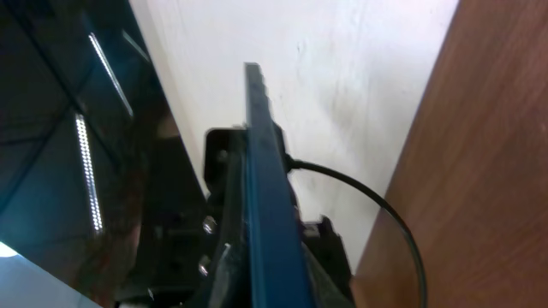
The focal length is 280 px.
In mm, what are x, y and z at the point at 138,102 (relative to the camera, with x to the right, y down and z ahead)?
(-851, -325, 1767)

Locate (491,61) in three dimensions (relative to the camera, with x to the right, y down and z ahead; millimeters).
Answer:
(250, -104, 312)

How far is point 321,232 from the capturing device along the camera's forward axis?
0.17 m

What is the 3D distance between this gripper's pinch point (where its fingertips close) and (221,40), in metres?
0.30

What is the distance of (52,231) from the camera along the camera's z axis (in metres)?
1.90

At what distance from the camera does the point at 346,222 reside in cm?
69.0

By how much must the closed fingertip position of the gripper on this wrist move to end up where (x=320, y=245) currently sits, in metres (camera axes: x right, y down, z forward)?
(0.029, 0.020, 0.071)

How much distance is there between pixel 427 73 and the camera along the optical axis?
1.356 ft

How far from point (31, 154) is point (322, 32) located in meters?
2.08

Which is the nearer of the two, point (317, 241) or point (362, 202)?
point (317, 241)

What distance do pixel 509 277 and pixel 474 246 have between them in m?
0.05

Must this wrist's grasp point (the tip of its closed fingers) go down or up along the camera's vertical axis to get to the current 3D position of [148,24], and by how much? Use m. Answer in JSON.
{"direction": "up", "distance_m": 0.177}

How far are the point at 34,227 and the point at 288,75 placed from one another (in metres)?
2.26

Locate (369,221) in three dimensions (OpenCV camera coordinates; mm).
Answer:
(248, 173, 703)

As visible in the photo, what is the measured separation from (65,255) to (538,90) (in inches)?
101.79

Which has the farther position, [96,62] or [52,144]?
[52,144]

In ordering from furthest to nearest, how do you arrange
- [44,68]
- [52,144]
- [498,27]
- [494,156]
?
[52,144]
[44,68]
[494,156]
[498,27]

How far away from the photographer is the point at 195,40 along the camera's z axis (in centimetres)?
32.6

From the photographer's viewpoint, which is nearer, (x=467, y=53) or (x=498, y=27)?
(x=498, y=27)

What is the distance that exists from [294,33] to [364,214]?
0.49m

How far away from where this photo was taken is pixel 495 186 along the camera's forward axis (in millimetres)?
334

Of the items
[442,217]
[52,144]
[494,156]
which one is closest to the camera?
[494,156]

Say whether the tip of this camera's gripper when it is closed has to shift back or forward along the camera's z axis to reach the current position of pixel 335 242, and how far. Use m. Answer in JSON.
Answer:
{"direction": "forward", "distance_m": 0.072}

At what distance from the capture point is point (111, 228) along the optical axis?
2.06 meters

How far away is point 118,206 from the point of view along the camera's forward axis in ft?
6.59

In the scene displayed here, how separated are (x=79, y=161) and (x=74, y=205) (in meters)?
0.34

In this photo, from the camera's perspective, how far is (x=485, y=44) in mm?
317
